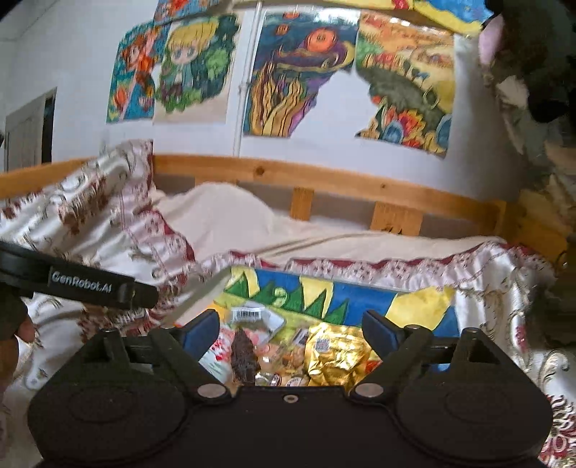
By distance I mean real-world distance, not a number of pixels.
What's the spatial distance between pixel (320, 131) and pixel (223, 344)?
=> I'd say 53.8 centimetres.
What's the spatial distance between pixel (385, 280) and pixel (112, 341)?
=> I'd say 42.8 centimetres.
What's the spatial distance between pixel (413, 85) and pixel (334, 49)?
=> I'd say 21.5 centimetres.
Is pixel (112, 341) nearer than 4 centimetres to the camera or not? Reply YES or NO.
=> NO
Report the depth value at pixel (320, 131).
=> Depth: 61.2 centimetres.
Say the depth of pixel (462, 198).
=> It's about 52.8 centimetres away.
